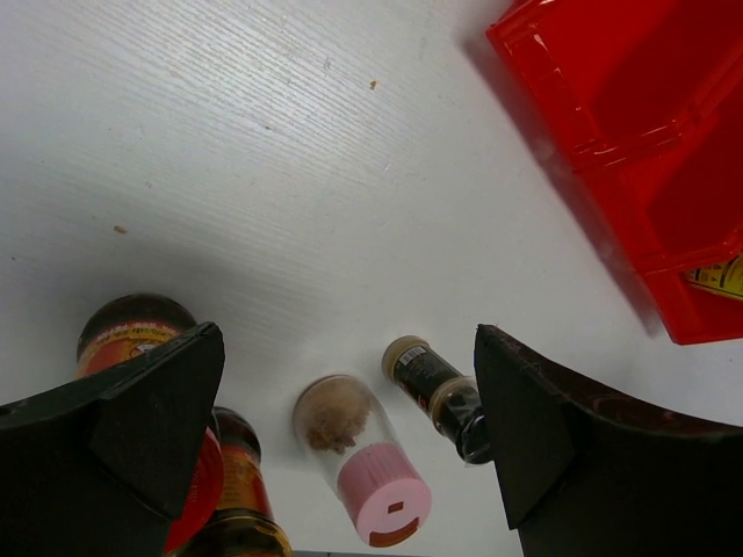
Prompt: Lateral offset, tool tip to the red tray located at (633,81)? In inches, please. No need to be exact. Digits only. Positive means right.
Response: +8

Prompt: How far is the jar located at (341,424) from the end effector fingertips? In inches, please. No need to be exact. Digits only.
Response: 6

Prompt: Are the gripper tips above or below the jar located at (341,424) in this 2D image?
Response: above

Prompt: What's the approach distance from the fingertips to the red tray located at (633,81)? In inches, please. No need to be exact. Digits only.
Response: 9

